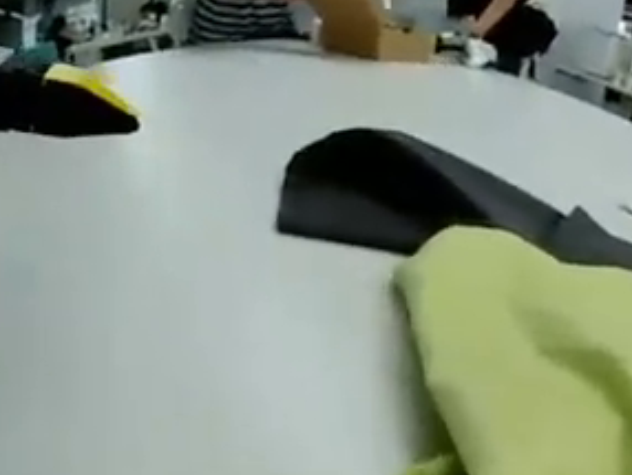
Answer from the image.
Question: Need depth of the white worktop located at <76, 394> from the camera. Not visible? Then just say 'not visible'.
Answer: 16.5 cm

Question: From the viewpoint of this shot, is the spot at <571, 157> under 22 cm away? Write 1 for yes and 0 for no.
Answer: 0

Question: What is the true 3D distance from the spot at <474, 32> to the spot at <462, 162>?
Answer: 113.5 cm

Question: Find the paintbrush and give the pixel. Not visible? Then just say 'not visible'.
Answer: not visible

